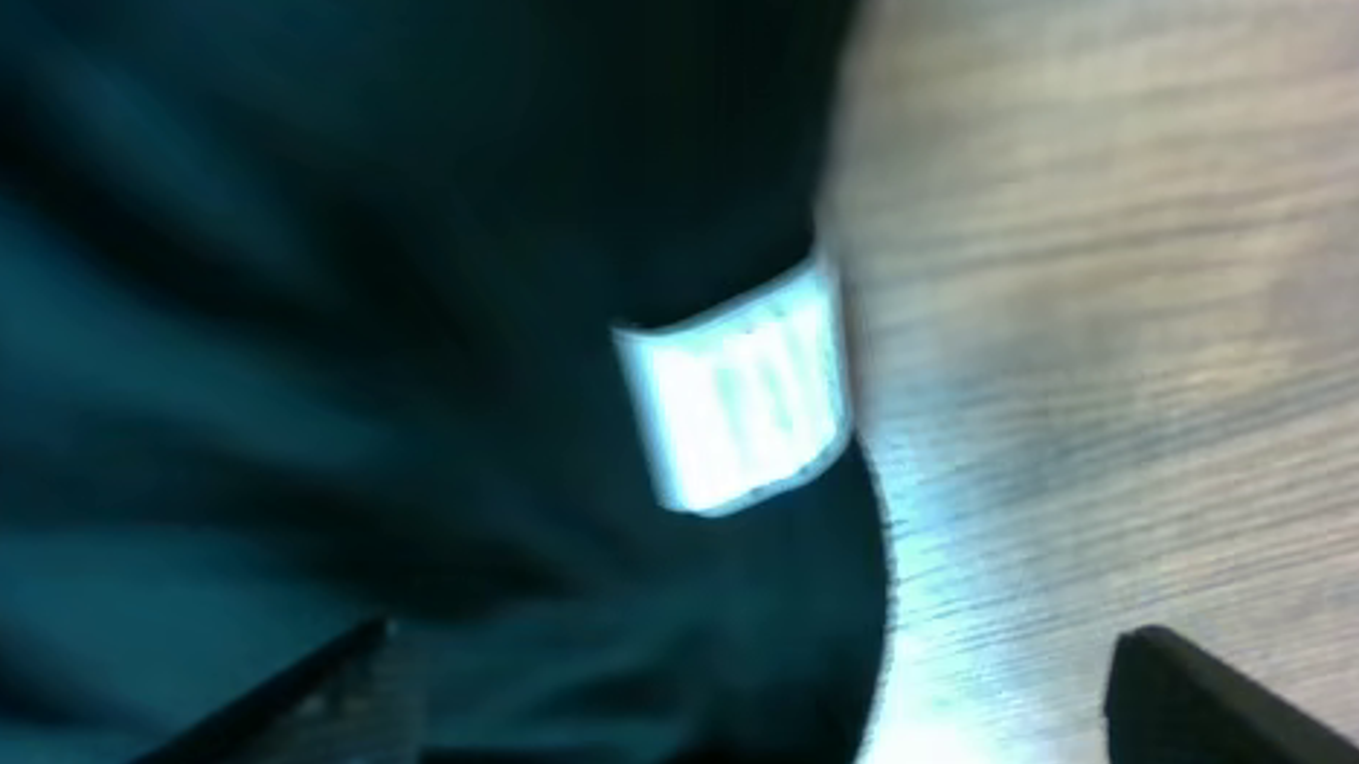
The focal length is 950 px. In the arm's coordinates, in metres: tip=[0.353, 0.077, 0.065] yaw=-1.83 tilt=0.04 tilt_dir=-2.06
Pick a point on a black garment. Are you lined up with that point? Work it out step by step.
Black garment: pixel (341, 88)
Where the gripper would land: (746, 373)
Error right in the image: about -0.058 m
Error up in the image: about 0.046 m
Image right, in the arm's axes = (cos(yaw), sin(yaw)) = (cos(-1.83), sin(-1.83)) = (-0.256, -0.967)
Image up, in the arm's axes = (-sin(yaw), cos(yaw)) = (0.967, -0.256)
Move = error right * image right + error up * image up = -0.058 * (-0.256, -0.967) + 0.046 * (0.967, -0.256) = (0.059, 0.044) m
New position = tip + move = (0.353, 0.077) + (0.059, 0.044) = (0.412, 0.121) m
Distance to move = sqrt(0.059^2 + 0.044^2) = 0.074 m
Lined up (within 0.02 m)? 0.074 >= 0.02, so no
